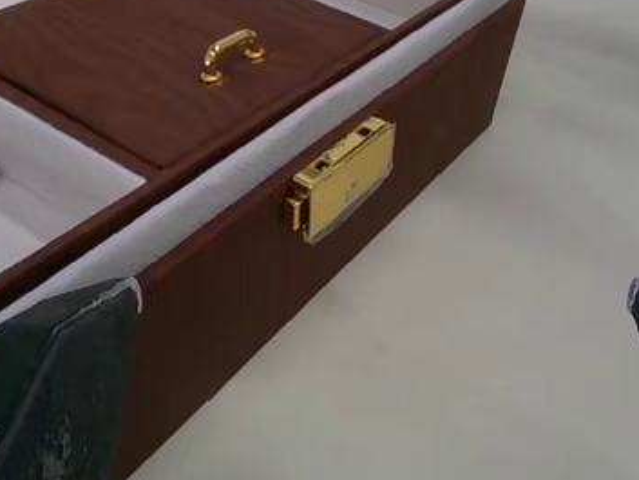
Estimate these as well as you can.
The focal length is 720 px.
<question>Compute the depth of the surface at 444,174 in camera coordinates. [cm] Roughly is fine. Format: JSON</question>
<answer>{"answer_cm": 25}</answer>
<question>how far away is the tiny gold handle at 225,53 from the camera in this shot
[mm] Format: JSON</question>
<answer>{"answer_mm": 171}</answer>
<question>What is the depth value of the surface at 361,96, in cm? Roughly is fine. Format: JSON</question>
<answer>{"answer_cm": 18}</answer>
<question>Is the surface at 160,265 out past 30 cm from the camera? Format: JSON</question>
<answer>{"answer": false}</answer>
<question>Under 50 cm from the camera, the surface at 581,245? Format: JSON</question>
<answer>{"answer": true}</answer>
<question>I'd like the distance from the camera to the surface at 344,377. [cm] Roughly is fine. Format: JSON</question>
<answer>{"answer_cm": 18}</answer>
